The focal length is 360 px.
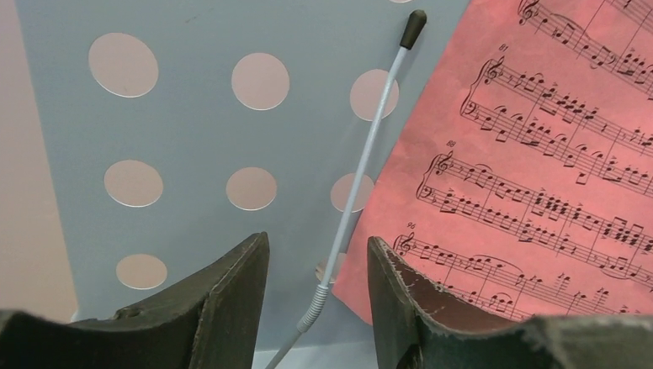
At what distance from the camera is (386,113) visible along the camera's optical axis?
144 mm

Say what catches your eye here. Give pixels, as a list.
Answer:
- white page-holder wire [361,172]

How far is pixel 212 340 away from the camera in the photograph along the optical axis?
80mm

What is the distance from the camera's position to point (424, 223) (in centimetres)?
16.5

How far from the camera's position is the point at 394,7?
4.90 inches

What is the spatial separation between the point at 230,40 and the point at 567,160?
0.505 ft

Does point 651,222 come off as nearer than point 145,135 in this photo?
No

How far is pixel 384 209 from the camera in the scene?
0.164 m

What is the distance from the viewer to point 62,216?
5.39 inches

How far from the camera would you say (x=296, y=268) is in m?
0.170

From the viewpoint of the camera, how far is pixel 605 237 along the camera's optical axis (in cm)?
17.6

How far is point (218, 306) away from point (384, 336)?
45 millimetres

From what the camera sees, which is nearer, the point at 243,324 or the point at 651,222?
the point at 243,324

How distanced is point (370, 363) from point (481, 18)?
0.595 ft

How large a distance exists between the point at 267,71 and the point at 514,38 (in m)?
0.098

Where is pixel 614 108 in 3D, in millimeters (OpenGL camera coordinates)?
(130, 35, -159)

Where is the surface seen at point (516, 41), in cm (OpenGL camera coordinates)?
(7.5, 5.7, -14.0)

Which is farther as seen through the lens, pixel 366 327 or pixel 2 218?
pixel 366 327
